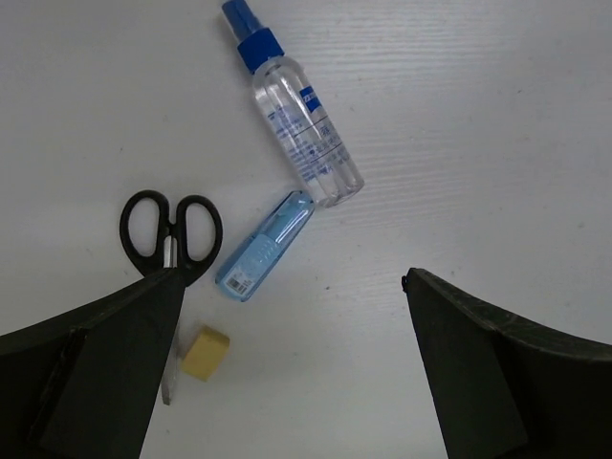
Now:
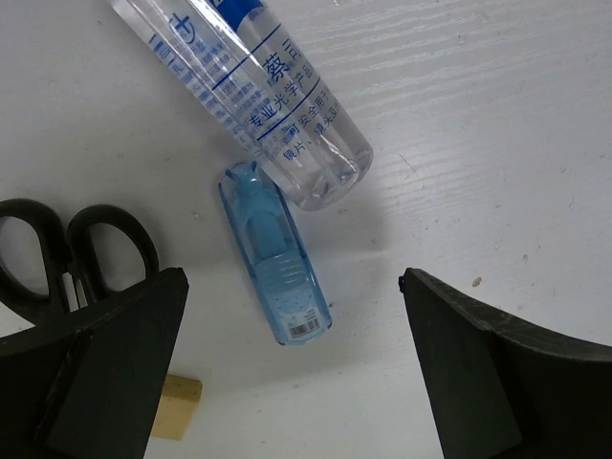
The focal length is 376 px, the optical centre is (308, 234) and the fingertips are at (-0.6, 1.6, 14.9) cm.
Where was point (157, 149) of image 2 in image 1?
[245, 169]
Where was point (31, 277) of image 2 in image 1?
[143, 241]
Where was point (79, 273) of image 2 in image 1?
[177, 237]
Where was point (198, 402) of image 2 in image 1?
[227, 348]
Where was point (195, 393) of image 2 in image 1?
[225, 341]
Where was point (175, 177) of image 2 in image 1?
[251, 186]
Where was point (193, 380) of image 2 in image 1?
[224, 335]
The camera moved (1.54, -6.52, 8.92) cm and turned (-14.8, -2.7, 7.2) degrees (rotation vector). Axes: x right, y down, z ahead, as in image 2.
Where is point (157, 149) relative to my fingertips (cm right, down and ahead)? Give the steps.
Same point in image 1: (245, 169)
Lens distortion: small
Corrected for the turn = (245, 169) rotated by (14.8, 2.7, -7.2) degrees = (244, 71)
Parallax in x = 244 − 157 = 87 px
Pixels from centre = 244 − 308 = -64 px
Depth = (focal length × move right − pixels from centre × move ahead) / parallax = (376 × 1.54 − (-64) × 8.92) / 87 = (579.04 − (-570.88)) / 87 = 1149.92 / 87 = 13.2 cm
Right of the camera = (x − centre x) × depth / focal length = (157 − 308) × 13.2 / 376 = -5.3 cm
Down from the camera = (y − centre y) × depth / focal length = (149 − 234) × 13.2 / 376 = -3.0 cm
From the fingertips = (right, down, depth) − fingertips = (-5.3, -3.0, 13.2) − (-0.6, 1.6, 14.9) = (-4.7, -4.6, -1.7) cm
Is that point where the fingertips would close? no
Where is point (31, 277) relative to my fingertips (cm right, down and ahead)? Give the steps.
Same point in image 1: (143, 241)
Lens distortion: small
Corrected for the turn = (143, 241) rotated by (14.8, 2.7, -7.2) degrees = (156, 163)
Parallax in x = 156 − 31 = 125 px
Pixels from centre = 156 − 308 = -152 px
Depth = (focal length × move right − pixels from centre × move ahead) / parallax = (376 × 1.54 − (-152) × 8.92) / 125 = (579.04 − (-1355.84)) / 125 = 1934.88 / 125 = 15.5 cm
Right of the camera ≈ -11.6 cm
Down from the camera ≈ 1.8 cm
From the fingertips = (right, down, depth) − fingertips = (-11.6, 1.8, 15.5) − (-0.6, 1.6, 14.9) = (-11.0, 0.2, 0.6) cm
Is that point where the fingertips would close? no
